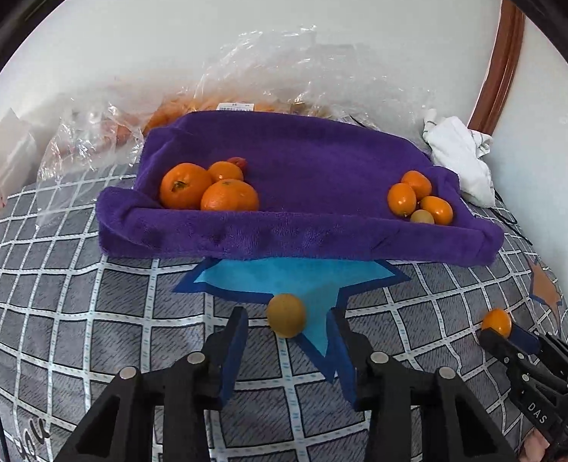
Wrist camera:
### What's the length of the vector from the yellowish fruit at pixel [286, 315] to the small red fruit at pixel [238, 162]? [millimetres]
Roughly 149 millimeters.

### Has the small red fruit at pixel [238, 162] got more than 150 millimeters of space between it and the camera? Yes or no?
yes

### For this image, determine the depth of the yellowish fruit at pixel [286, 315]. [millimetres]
121 millimeters.

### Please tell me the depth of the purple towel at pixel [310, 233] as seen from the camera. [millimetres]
Somewhere near 155 millimeters.

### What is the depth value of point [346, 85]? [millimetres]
It's 347 millimeters away.

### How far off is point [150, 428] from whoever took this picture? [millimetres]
47 millimeters, roughly.

